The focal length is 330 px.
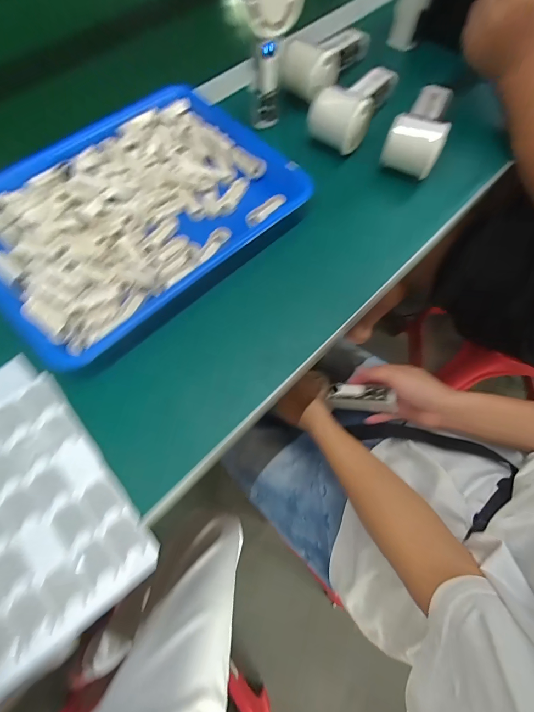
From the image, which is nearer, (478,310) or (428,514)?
(428,514)

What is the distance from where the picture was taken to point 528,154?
0.45m

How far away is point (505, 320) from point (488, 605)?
0.55 metres

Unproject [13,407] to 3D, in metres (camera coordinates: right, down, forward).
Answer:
(-0.227, 0.049, 0.305)

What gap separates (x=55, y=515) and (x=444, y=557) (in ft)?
1.07

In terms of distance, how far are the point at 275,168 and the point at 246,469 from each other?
0.40 m

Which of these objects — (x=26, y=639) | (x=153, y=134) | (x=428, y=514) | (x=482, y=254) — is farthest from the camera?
(x=482, y=254)

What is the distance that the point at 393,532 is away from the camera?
29.6cm

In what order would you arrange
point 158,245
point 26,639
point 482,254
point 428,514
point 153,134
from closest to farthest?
point 26,639 → point 428,514 → point 158,245 → point 153,134 → point 482,254

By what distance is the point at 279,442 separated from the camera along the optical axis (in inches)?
19.66

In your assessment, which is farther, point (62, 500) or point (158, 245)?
point (158, 245)

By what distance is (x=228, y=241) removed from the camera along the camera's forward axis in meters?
0.38

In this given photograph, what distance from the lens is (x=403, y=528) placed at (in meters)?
0.30

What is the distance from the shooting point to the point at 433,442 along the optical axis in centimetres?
42.6

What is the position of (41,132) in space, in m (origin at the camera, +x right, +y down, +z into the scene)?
(-0.347, -0.342, 0.547)

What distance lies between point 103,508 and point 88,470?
34mm

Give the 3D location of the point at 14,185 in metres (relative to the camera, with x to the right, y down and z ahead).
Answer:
(-0.275, -0.184, 0.383)

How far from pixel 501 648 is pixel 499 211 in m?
0.58

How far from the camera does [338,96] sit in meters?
0.41

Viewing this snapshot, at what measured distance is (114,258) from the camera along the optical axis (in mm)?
354

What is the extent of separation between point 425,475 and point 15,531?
0.42 meters

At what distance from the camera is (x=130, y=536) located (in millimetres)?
264

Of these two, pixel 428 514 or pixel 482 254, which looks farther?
pixel 482 254
